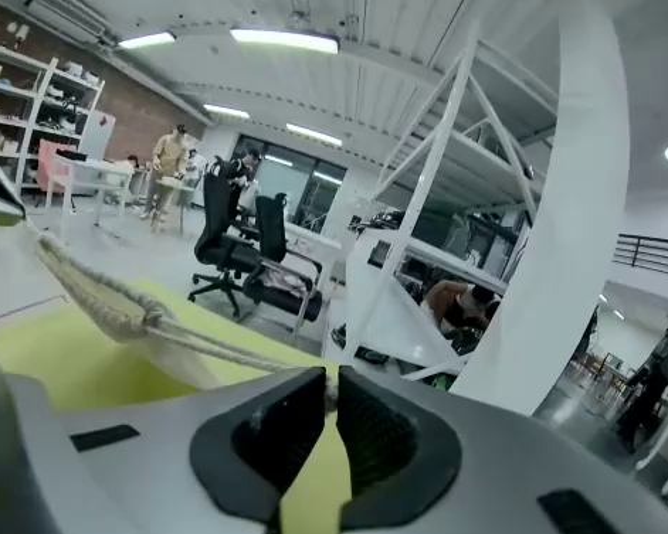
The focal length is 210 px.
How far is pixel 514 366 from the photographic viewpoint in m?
0.517

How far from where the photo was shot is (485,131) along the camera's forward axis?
689mm

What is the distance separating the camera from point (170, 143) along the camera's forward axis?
101.77 inches

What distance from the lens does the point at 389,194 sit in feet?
6.201

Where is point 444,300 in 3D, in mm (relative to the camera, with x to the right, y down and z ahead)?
(1104, 342, 1995)

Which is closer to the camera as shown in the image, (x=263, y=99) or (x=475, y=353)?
(x=475, y=353)

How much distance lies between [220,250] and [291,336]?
2.973ft

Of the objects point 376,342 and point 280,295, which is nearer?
point 376,342

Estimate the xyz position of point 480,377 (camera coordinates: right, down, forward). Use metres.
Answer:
(0.505, 0.384, 0.612)

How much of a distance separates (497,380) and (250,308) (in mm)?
1846

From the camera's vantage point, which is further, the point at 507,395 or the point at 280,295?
the point at 280,295

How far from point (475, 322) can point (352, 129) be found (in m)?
3.782

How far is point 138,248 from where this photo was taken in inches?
75.89

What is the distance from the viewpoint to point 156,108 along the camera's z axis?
336.4 centimetres

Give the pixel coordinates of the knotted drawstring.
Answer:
(197, 337)

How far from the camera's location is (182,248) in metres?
2.470

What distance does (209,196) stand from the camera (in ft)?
4.666

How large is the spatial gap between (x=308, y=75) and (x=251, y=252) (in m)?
2.796
